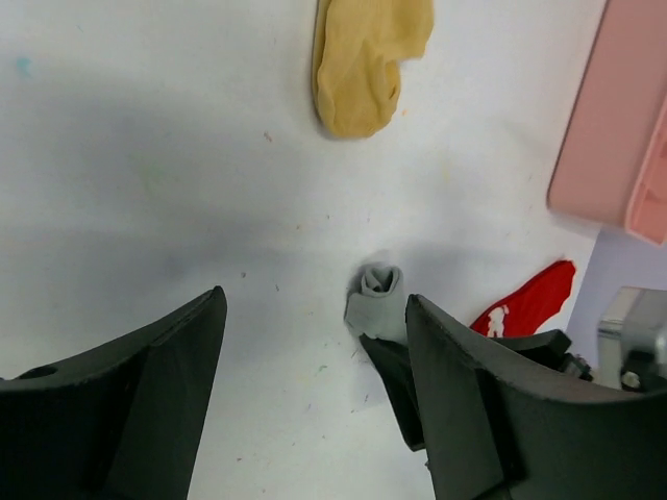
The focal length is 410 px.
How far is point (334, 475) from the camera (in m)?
0.34
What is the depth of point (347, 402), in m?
0.32
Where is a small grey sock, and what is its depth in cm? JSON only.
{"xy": [376, 307], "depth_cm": 27.9}
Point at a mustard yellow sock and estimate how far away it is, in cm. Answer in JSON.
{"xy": [365, 36], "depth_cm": 21.9}
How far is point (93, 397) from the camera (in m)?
0.07
